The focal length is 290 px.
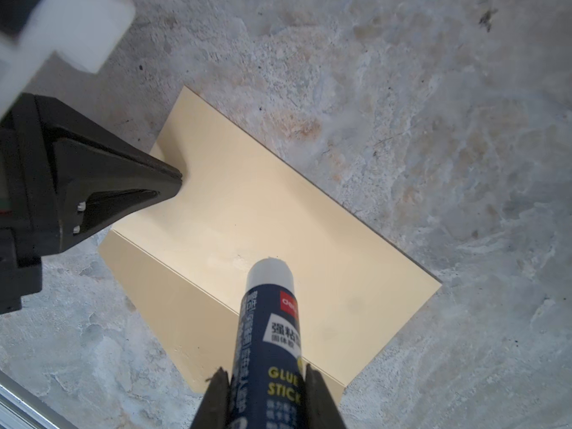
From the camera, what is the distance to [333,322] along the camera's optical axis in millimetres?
223

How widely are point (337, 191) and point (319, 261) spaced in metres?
0.050

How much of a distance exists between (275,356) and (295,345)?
11 mm

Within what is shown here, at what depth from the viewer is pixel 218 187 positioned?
197 millimetres

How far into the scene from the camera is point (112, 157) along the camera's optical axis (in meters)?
0.140

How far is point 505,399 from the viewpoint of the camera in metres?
0.241

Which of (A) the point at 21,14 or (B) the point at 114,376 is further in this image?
(B) the point at 114,376

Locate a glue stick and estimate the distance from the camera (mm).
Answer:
[270,299], 110 mm

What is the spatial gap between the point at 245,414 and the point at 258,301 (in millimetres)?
40

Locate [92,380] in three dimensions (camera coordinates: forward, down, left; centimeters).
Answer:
(23.4, 13.6, 17.0)

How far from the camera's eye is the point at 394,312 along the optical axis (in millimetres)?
221

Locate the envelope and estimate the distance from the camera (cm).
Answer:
[274,198], 20.0 cm

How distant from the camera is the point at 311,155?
0.635 ft

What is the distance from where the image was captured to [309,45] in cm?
17.9

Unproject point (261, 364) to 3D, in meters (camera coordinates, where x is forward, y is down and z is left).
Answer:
(0.087, 0.044, 0.008)

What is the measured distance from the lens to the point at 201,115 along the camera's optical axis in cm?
18.6

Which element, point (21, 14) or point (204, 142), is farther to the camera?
point (204, 142)

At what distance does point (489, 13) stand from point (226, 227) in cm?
20.1
